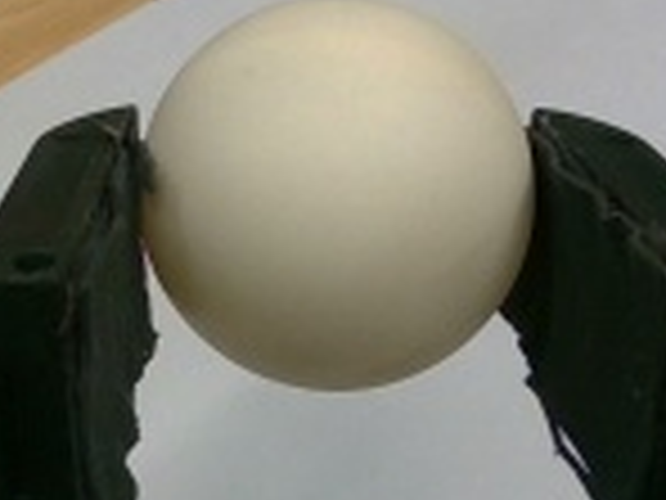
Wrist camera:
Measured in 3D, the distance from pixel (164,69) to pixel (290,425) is 17.9 cm.
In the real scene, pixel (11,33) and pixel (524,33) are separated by 24.3 cm, point to point.
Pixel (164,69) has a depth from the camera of 40.0 cm.
